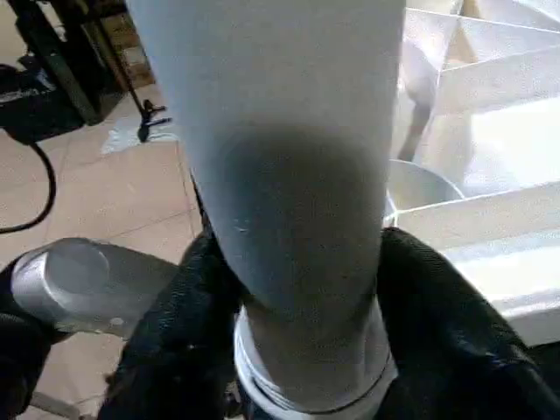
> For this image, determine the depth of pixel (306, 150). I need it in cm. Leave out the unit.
6.2
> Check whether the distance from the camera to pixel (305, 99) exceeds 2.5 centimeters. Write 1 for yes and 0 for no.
1
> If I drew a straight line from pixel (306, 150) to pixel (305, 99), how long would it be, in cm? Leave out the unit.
0.9
